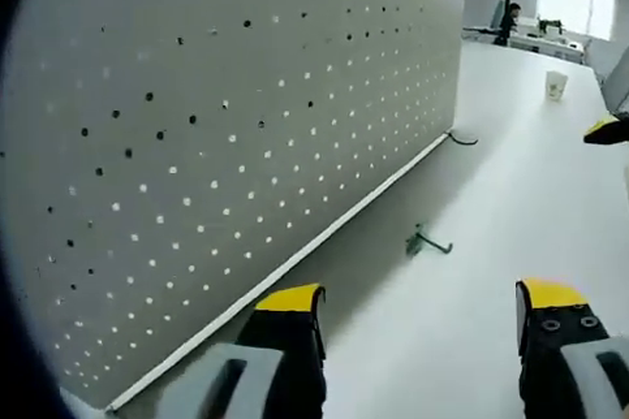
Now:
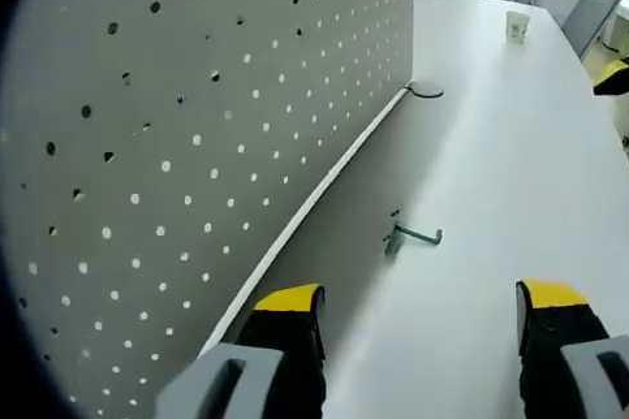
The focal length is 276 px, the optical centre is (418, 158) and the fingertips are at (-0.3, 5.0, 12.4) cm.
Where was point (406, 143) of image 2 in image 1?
[438, 179]
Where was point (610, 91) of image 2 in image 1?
[598, 144]
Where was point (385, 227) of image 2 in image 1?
[409, 237]
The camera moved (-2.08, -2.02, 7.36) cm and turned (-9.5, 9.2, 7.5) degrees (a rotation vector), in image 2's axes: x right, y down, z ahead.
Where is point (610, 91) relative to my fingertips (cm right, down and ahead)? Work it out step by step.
In image 1: (598, 144)
Lens distortion: too large to triangulate
Estimated depth: about 18.3 cm
Right of the camera: about 15.8 cm
Down from the camera: about -5.5 cm
From the fingertips = (right, down, depth) - fingertips = (15.8, -5.5, 18.3) - (-0.3, 5.0, 12.4) = (16.1, -10.5, 5.9) cm
Between the fingers? no
